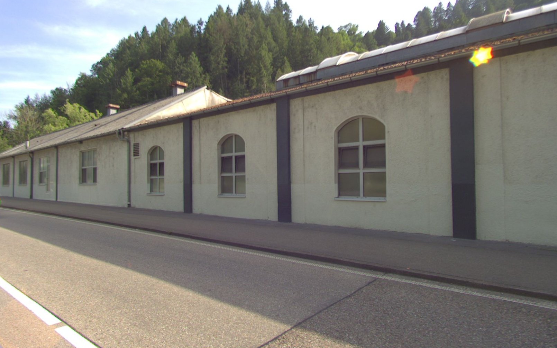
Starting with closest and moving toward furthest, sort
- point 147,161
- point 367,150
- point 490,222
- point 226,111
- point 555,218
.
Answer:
point 555,218 < point 490,222 < point 367,150 < point 226,111 < point 147,161

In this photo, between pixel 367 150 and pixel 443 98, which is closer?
pixel 443 98

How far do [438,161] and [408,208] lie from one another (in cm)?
127

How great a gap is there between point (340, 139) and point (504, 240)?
4437 millimetres

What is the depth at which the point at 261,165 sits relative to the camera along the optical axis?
37.1ft

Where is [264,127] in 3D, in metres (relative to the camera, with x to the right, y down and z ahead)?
(-0.45, -1.47, 11.26)

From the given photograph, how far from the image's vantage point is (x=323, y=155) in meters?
9.88

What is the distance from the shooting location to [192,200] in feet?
44.5

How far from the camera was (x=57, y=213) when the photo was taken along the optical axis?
1423 cm

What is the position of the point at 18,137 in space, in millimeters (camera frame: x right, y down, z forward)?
(-54255, -7450, 69235)

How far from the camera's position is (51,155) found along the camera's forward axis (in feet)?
77.7

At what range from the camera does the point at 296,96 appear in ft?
34.5

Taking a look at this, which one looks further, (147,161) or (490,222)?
(147,161)

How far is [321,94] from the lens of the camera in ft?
32.6

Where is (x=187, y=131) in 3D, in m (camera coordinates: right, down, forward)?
(-3.68, -1.66, 13.71)

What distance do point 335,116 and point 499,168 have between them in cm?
401

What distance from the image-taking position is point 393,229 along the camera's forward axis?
856 cm

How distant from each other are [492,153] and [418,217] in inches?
80.3

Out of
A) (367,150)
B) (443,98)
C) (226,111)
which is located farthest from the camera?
(226,111)

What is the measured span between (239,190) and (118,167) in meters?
8.43

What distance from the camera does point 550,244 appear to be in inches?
262

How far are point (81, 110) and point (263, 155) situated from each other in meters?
70.0

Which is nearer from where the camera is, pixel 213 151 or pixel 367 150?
pixel 367 150
